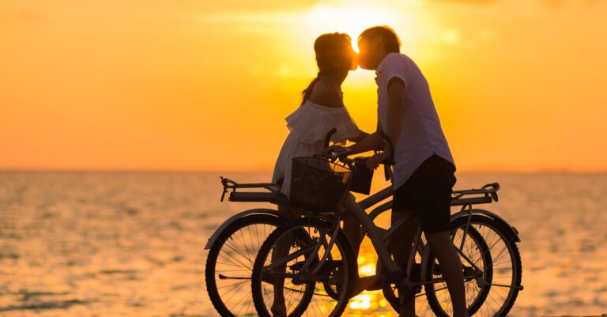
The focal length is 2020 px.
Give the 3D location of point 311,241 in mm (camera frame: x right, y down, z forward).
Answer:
(52, 578, 14062)

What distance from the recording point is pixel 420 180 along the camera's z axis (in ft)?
44.7

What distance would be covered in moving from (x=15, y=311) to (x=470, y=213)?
4300cm

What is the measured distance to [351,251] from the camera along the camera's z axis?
14.1 metres

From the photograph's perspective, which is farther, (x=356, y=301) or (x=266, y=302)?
(x=356, y=301)

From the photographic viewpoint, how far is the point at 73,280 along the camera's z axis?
242ft

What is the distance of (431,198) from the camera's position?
1369 cm

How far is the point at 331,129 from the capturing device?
46.4 feet

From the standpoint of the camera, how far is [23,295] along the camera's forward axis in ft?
211

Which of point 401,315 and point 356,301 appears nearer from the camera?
point 401,315

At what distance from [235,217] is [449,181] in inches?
58.3

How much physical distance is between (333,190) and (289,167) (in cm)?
71

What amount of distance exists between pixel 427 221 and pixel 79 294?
5128cm

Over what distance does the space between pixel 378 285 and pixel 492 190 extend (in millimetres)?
1172

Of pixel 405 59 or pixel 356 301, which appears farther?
pixel 356 301

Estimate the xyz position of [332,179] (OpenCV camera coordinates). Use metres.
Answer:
(0.19, 0.14, 13.51)

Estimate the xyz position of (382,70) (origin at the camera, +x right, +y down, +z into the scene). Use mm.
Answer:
(522, -582, 13391)

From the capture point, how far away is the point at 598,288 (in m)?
75.1

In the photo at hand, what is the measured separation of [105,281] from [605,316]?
189 feet

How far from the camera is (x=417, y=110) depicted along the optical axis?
1354 cm

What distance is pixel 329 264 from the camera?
46.2ft
